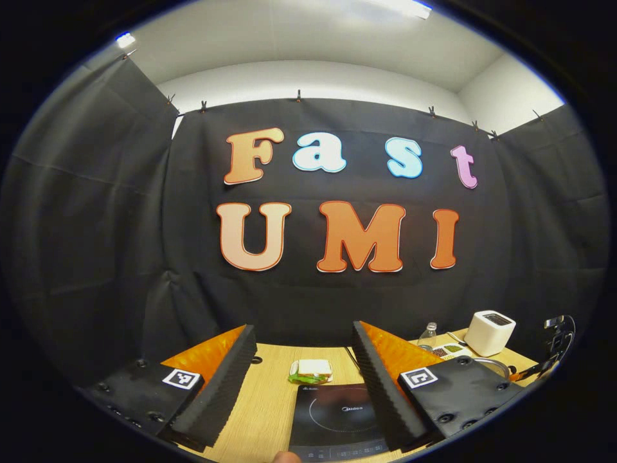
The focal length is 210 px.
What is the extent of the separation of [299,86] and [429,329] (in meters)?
1.450

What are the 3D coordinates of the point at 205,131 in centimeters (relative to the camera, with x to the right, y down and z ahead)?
(-52.8, -59.7, 85.8)

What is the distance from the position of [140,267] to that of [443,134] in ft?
5.214

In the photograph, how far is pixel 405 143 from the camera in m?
0.819

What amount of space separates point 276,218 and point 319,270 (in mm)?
279

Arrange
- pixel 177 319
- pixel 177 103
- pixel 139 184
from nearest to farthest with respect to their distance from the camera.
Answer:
pixel 139 184 → pixel 177 319 → pixel 177 103

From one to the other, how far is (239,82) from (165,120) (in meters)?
0.585

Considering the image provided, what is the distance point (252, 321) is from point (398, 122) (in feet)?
4.157

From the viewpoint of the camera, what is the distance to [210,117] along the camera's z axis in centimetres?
86.5

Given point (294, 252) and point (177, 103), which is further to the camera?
point (177, 103)

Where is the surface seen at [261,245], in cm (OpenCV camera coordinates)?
(-18.4, 6.1, 78.2)

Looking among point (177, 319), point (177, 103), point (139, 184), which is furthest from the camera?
point (177, 103)

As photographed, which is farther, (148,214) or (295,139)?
(295,139)

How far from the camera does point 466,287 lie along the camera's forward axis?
759mm

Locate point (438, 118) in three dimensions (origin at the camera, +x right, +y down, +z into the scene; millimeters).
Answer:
(771, -749, 844)

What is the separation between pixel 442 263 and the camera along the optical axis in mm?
772

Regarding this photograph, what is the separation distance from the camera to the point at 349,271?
76.3 cm

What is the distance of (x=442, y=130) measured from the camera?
2.729ft

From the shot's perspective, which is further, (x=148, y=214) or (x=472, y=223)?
(x=472, y=223)

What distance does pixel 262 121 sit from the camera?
855mm

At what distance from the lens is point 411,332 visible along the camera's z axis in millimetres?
742

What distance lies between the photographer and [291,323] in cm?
74.7

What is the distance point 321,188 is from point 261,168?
0.886 ft
